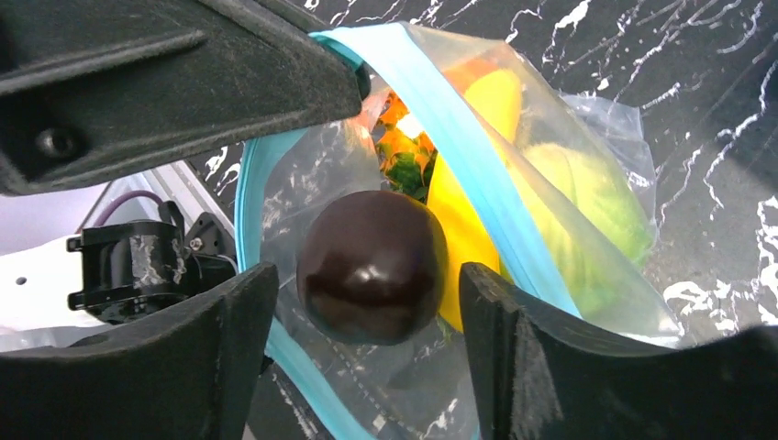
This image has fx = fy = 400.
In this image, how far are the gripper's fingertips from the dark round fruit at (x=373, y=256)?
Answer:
Approximately 0.9 inches.
